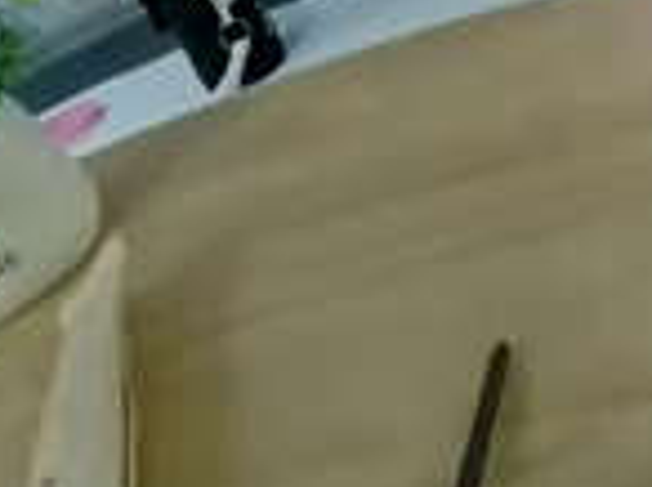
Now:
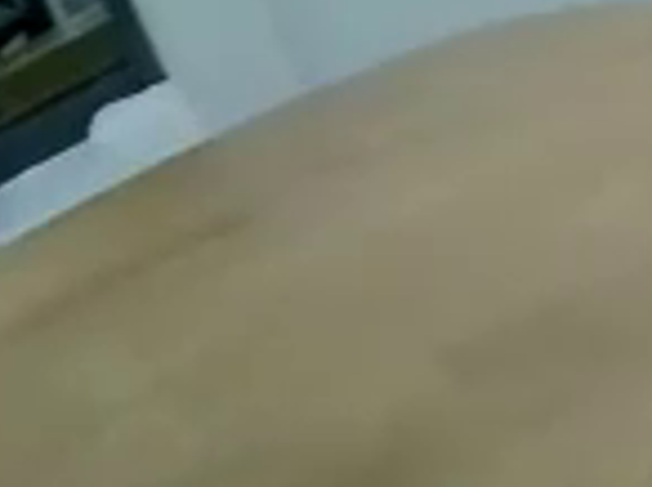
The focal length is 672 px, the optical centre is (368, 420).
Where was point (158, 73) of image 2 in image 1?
out of view
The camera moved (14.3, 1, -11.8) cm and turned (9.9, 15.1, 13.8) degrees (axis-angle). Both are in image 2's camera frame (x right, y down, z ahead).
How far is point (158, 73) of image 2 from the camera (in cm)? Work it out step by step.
In image 1: out of view, so can't triangulate
Depth ~ 76.5 cm
